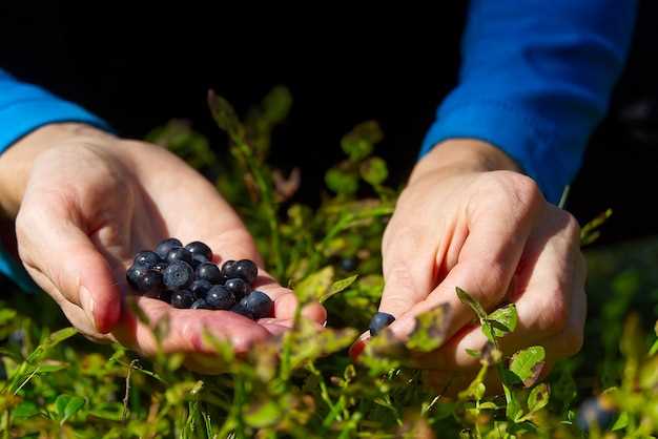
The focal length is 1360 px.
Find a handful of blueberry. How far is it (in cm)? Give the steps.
Position in the image: (198, 279)
Edges: (132, 264), (271, 300)
Apparent size = √((271 - 132)² + (300 - 264)²) = 144 px
True size ≈ 5.2 cm
Depth = focal length × true size / apparent size = 1360 × 5.2 / 144 = 49.1 cm
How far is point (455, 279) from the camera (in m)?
0.46
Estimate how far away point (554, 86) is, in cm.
66.6
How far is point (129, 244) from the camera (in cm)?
54.1
